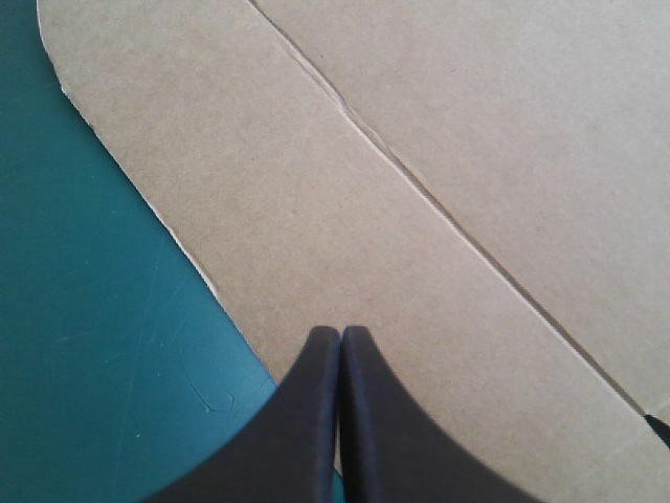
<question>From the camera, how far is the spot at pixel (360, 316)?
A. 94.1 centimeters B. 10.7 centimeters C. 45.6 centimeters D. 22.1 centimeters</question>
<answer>D</answer>
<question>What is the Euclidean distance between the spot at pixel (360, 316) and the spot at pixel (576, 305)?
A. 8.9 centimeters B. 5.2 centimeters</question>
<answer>A</answer>
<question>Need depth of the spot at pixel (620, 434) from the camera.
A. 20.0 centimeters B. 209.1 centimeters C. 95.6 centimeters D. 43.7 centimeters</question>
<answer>A</answer>
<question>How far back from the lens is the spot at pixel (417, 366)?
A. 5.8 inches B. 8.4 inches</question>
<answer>B</answer>
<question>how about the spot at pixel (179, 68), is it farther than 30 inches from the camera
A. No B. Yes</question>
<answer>A</answer>
